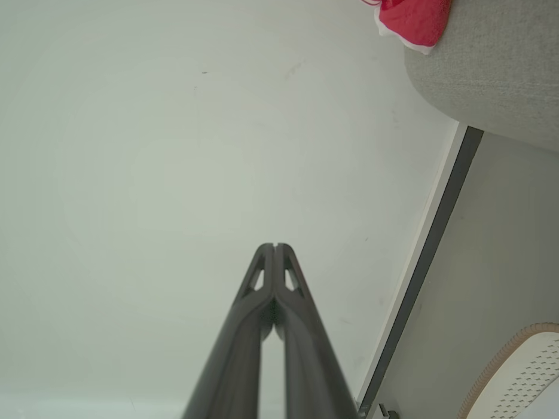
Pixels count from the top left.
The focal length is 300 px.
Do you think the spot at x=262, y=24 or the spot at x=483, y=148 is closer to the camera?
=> The spot at x=262, y=24
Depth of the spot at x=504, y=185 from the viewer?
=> About 59.1cm
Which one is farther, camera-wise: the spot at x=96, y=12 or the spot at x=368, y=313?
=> The spot at x=368, y=313
